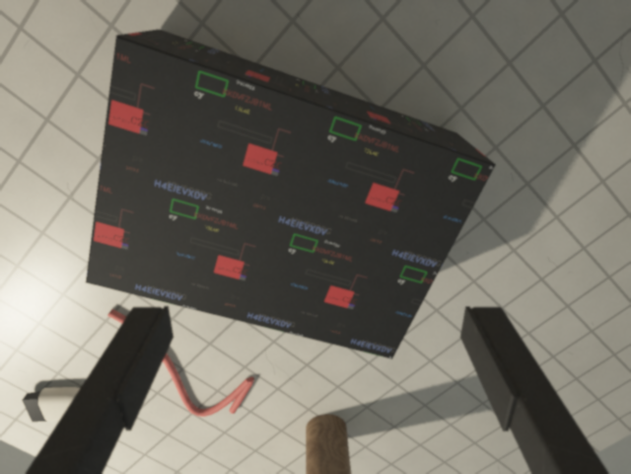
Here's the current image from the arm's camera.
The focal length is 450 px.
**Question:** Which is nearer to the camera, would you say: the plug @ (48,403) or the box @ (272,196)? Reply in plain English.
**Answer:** Closer: the box

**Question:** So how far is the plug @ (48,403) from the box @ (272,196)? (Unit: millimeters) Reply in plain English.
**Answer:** About 245 millimetres, straight-line.

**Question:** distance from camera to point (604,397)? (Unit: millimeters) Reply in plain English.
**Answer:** The depth is 344 millimetres.

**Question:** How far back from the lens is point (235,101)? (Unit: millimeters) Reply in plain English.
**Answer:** Its depth is about 182 millimetres.

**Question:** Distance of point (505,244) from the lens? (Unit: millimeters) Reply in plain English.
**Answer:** 281 millimetres or so.

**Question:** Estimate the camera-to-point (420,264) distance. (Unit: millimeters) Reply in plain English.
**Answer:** Roughly 219 millimetres from the viewpoint.

